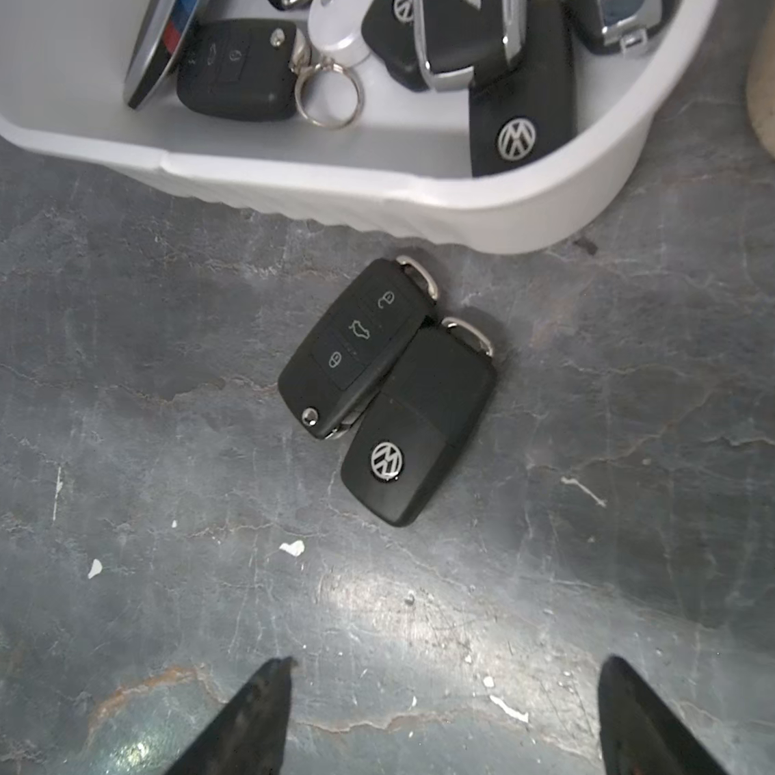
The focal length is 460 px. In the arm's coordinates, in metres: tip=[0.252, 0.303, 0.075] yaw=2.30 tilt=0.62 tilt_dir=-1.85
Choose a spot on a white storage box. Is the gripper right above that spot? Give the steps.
White storage box: pixel (379, 174)
Where the gripper would land: (517, 574)
Offset right in the image ≈ -0.018 m
Offset up in the image ≈ 0.100 m
Image right, in the arm's axes = (cos(yaw), sin(yaw)) = (cos(2.30), sin(2.30)) = (-0.666, 0.746)
Image up, in the arm's axes = (-sin(yaw), cos(yaw)) = (-0.746, -0.666)
Move = offset right × image right + offset up × image up = -0.018 × (-0.666, 0.746) + 0.100 × (-0.746, -0.666) = (-0.063, -0.080) m
Goal = tip + move = (0.252, 0.303) + (-0.063, -0.080) = (0.189, 0.223) m
Distance to move = √((-0.063)² + (-0.080)²) = 0.102 m
Lined up (within 0.02 m)? 0.102 ≥ 0.02, so no
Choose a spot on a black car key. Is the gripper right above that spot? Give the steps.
Black car key: pixel (425, 410)
Where the gripper would land: (517, 574)
Offset right in the image ≈ -0.028 m
Offset up in the image ≈ 0.052 m
Image right, in the arm's axes = (cos(yaw), sin(yaw)) = (cos(2.30), sin(2.30)) = (-0.666, 0.746)
Image up, in the arm's axes = (-sin(yaw), cos(yaw)) = (-0.746, -0.666)
Move = offset right × image right + offset up × image up = -0.028 × (-0.666, 0.746) + 0.052 × (-0.746, -0.666) = (-0.020, -0.056) m
Goal = tip + move = (0.252, 0.303) + (-0.020, -0.056) = (0.232, 0.247) m
Distance to move = √((-0.020)² + (-0.056)²) = 0.059 m
Lined up (within 0.02 m)? 0.059 ≥ 0.02, so no
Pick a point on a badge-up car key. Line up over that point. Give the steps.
Badge-up car key: pixel (466, 28)
Where the gripper would land: (517, 574)
Offset right in the image ≈ -0.010 m
Offset up in the image ≈ 0.160 m
Image right, in the arm's axes = (cos(yaw), sin(yaw)) = (cos(2.30), sin(2.30)) = (-0.666, 0.746)
Image up, in the arm's axes = (-sin(yaw), cos(yaw)) = (-0.746, -0.666)
Move = offset right × image right + offset up × image up = -0.010 × (-0.666, 0.746) + 0.160 × (-0.746, -0.666) = (-0.113, -0.114) m
Goal = tip + move = (0.252, 0.303) + (-0.113, -0.114) = (0.139, 0.189) m
Distance to move = √((-0.113)² + (-0.114)²) = 0.161 m
Already lined up (within 0.02 m)? 0.161 ≥ 0.02, so no
